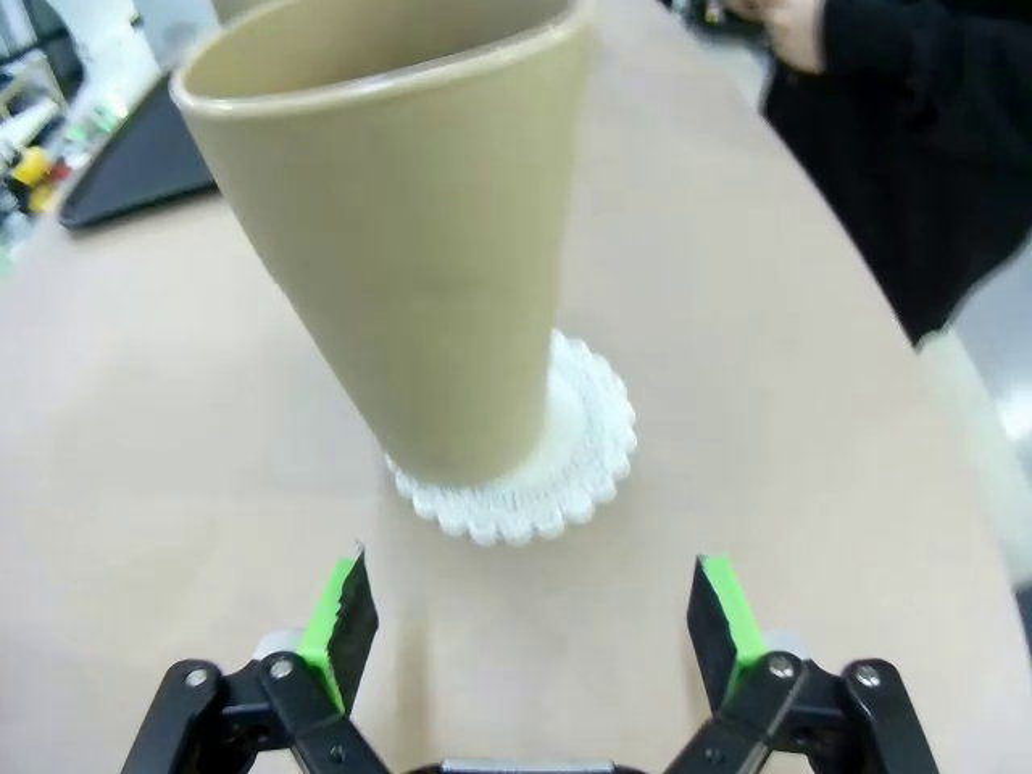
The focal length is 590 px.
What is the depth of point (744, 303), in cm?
25.6
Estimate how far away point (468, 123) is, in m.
0.08
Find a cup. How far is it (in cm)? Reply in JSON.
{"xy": [384, 141], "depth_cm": 8.1}
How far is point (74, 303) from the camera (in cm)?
29.8
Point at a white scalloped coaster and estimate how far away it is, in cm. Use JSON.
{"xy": [571, 474], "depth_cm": 21.4}
